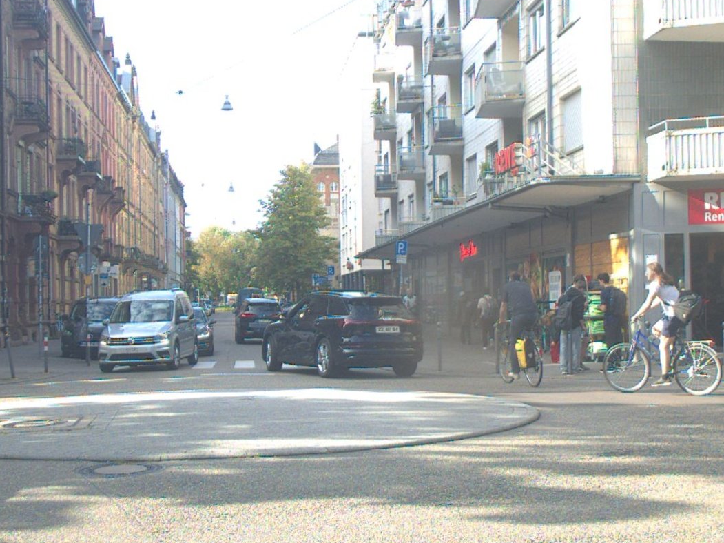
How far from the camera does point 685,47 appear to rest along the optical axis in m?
23.1

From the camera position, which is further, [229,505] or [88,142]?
[88,142]

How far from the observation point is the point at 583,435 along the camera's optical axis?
11.3 metres

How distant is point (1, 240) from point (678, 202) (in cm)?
2480

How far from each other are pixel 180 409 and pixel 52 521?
6029 mm

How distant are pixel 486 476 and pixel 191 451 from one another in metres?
2.86

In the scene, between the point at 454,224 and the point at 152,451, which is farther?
the point at 454,224

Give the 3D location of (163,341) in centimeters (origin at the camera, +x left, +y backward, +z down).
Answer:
(448, -2497, 150)

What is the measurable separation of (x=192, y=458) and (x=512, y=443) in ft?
10.3

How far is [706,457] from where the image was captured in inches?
388

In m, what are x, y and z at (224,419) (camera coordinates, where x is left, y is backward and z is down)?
(1.54, -12.38, 1.58)

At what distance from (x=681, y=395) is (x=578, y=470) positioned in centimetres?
690

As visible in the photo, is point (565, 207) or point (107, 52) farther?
point (107, 52)

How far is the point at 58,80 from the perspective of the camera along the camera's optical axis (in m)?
52.2

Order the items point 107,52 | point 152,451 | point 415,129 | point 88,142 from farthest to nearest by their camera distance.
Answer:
1. point 107,52
2. point 88,142
3. point 415,129
4. point 152,451

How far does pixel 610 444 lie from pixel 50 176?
43.2 metres

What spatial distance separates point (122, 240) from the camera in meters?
78.4

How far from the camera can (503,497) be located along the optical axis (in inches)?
321

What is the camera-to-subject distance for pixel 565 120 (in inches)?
1048

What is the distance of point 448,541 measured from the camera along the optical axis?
22.2ft

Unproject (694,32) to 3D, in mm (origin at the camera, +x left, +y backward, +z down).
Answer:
(-6604, -22345, -4518)

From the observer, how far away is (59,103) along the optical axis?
52634 millimetres

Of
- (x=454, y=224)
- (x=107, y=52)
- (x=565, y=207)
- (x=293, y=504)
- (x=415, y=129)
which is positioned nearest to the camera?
(x=293, y=504)
